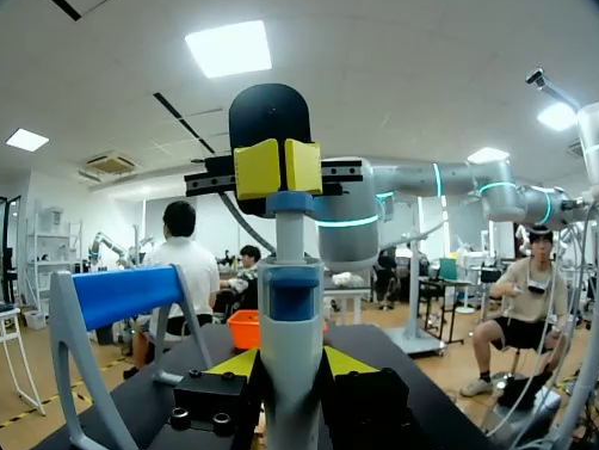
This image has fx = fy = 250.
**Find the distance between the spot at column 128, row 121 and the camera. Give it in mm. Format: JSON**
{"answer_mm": 2300}

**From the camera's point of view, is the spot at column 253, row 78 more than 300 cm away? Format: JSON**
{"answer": false}

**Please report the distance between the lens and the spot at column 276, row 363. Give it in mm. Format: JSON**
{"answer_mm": 91}

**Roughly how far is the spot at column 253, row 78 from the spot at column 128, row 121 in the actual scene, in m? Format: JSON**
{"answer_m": 1.577}

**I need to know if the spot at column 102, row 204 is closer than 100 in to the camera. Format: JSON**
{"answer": false}

